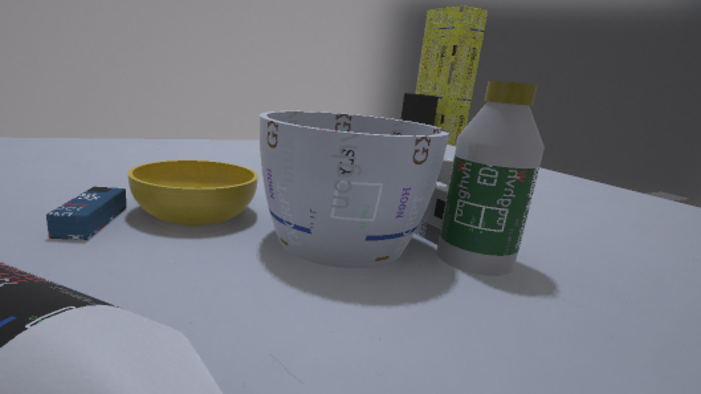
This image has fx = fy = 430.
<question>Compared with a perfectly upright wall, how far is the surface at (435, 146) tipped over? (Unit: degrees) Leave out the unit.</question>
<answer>2</answer>
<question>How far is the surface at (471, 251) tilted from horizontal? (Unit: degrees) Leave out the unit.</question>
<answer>89</answer>
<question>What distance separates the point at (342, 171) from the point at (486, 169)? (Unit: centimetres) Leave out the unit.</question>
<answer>10</answer>
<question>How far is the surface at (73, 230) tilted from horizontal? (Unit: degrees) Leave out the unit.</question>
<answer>90</answer>
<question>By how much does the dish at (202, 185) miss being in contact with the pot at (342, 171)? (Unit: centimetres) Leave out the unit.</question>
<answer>2</answer>
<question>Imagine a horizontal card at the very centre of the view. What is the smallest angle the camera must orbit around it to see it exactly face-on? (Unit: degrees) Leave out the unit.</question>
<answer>75</answer>
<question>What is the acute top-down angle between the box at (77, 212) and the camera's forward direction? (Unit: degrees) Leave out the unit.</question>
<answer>9</answer>
